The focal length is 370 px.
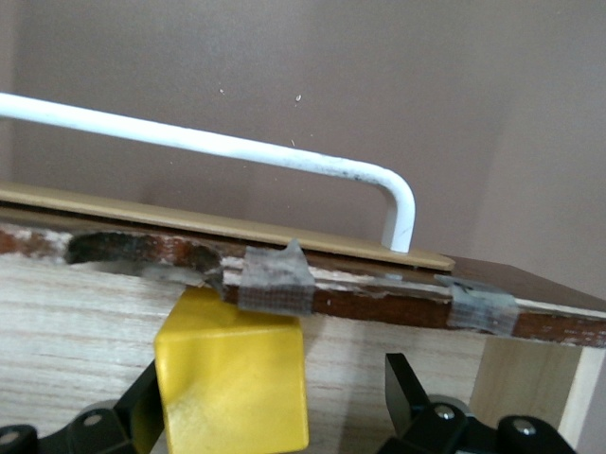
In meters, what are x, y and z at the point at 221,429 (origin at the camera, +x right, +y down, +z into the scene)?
(-0.027, 0.065, 0.117)

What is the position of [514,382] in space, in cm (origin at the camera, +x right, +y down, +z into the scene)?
(9.1, 6.7, 15.9)

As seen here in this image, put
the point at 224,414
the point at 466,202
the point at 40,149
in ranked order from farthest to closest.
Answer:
the point at 466,202 → the point at 40,149 → the point at 224,414

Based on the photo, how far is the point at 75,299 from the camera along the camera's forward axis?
0.16m

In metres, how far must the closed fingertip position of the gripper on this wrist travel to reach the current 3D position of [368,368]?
0.04

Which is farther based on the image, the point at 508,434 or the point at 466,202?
the point at 466,202

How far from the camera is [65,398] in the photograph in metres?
0.17

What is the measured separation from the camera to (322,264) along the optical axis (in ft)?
0.35

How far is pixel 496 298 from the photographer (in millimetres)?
104

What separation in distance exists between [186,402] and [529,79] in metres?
0.32

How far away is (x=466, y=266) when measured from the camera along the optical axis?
156 mm

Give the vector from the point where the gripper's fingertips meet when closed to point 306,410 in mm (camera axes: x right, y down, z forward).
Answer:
(11, 1, -42)

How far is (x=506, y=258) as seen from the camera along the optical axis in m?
0.31

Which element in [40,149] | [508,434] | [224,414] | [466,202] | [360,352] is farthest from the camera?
[466,202]

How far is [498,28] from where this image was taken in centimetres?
26.7

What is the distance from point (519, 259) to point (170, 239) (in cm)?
30.2

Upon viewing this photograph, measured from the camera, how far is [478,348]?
0.570ft

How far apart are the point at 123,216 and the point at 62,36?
206 millimetres

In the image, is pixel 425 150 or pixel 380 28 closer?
pixel 380 28

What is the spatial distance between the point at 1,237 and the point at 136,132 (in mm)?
49

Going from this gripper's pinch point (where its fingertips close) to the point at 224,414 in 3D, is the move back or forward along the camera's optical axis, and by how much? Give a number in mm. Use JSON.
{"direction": "back", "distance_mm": 48}

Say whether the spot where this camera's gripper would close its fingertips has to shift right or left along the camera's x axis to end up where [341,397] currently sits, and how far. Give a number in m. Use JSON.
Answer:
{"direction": "right", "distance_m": 0.027}

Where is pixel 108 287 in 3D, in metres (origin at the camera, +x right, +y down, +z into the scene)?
(-0.085, 0.025, 0.158)

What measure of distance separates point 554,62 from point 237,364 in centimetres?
31.6

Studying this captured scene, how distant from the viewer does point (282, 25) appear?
25.2 centimetres

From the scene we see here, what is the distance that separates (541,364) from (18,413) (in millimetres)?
228
